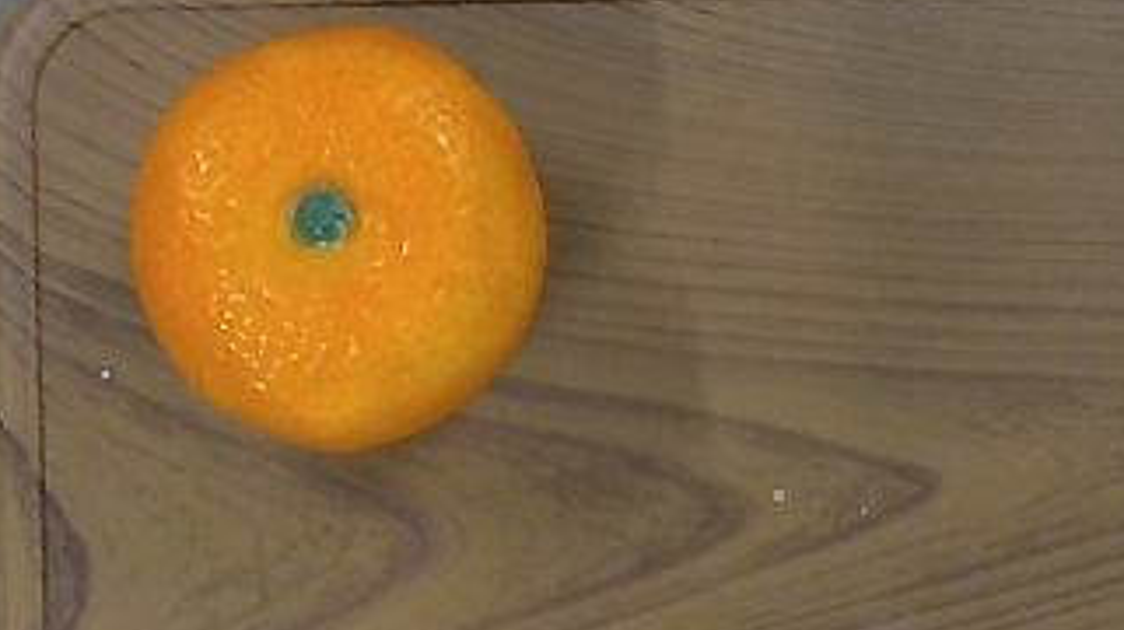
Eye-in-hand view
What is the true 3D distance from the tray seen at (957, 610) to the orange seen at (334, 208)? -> Roughly 5.8 in
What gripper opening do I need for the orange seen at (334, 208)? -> Roughly 2.7 in
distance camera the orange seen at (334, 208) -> Roughly 10.4 in
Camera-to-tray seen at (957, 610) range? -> Roughly 12.5 in
